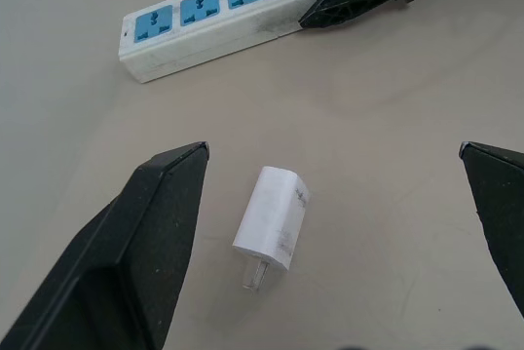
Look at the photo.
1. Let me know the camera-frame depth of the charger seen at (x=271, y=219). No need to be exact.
Around 19 cm.
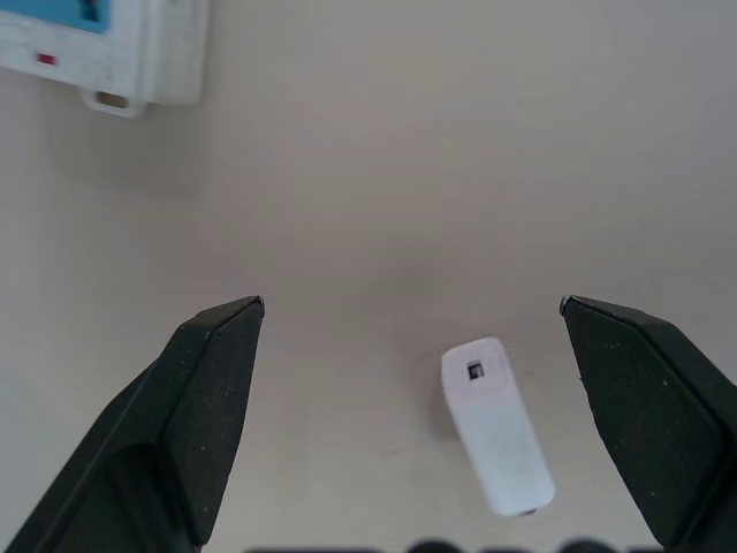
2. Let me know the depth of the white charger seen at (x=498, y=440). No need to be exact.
Around 15 cm.
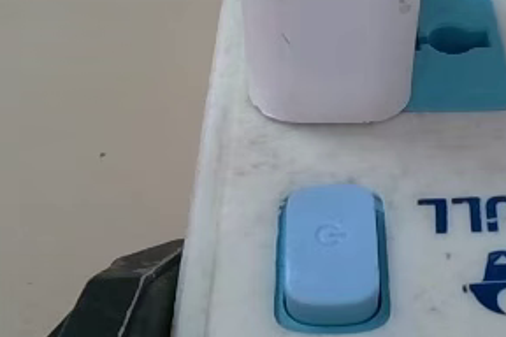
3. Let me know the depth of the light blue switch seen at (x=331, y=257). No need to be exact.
Around 8 cm.
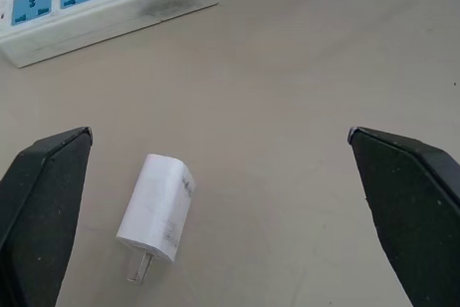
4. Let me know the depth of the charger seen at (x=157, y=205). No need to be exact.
Around 19 cm.
